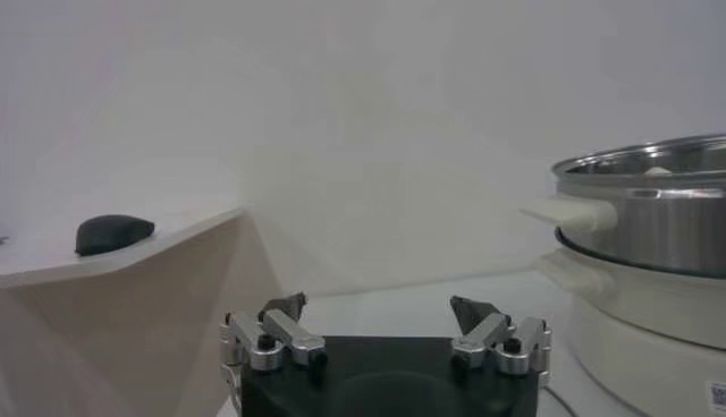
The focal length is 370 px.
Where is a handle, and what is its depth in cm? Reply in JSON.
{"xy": [581, 214], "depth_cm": 31.6}
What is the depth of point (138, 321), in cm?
82.0
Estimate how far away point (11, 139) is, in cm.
75.0
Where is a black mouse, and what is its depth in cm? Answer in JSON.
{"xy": [111, 232], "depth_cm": 46.2}
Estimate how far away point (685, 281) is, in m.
0.28
